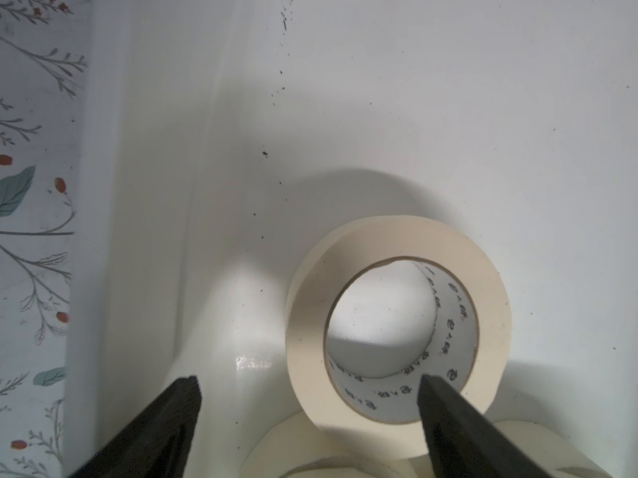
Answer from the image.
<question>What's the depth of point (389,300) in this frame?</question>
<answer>Its depth is about 17.3 centimeters.</answer>
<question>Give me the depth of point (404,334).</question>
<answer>I'd estimate 17.6 centimeters.</answer>
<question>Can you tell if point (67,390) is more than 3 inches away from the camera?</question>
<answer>yep</answer>
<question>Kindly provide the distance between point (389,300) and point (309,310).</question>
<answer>It comes to 6.5 centimeters.</answer>
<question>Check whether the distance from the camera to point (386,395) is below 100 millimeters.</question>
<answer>nope</answer>
